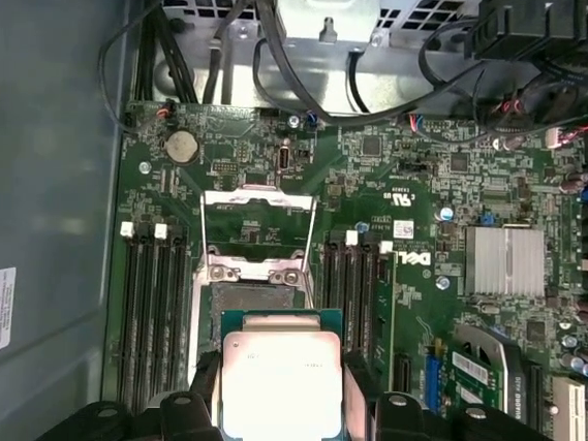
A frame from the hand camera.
* **the silver heatsink at pixel <503, 257> real width:** 5cm.
* **depth at the green motherboard at pixel <398, 197>:** 26cm.
